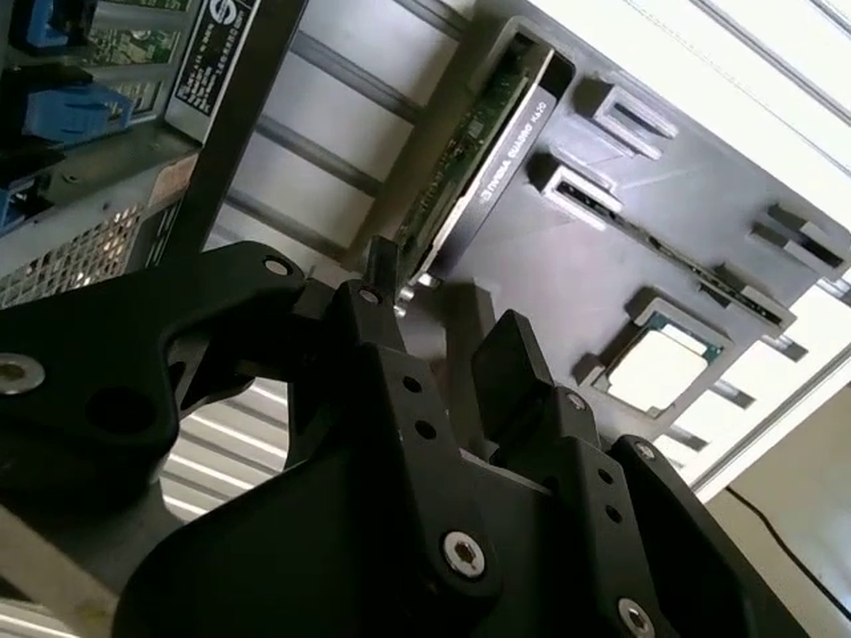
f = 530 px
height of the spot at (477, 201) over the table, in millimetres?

It's 75 millimetres up.

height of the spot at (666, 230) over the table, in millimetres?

Its height is 0 millimetres.

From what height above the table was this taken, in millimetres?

It's 253 millimetres up.

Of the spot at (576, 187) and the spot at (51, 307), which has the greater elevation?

The spot at (51, 307) is higher.

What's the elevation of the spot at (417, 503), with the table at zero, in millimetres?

Its height is 206 millimetres.

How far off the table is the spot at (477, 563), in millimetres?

Its height is 211 millimetres.

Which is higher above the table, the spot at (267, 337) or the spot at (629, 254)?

It's the spot at (267, 337).

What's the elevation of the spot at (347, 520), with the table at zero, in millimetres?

Its height is 205 millimetres.

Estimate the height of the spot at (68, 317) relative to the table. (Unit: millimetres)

Its height is 192 millimetres.

